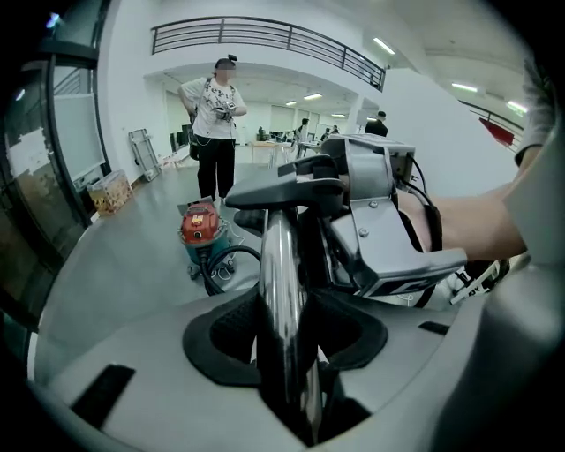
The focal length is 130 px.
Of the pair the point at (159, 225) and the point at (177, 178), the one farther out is the point at (177, 178).
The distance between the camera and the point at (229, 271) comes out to 0.946 m.
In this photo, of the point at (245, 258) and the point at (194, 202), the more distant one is the point at (245, 258).
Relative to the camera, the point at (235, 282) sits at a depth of 0.902 m.
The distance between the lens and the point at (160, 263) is 0.887 m.
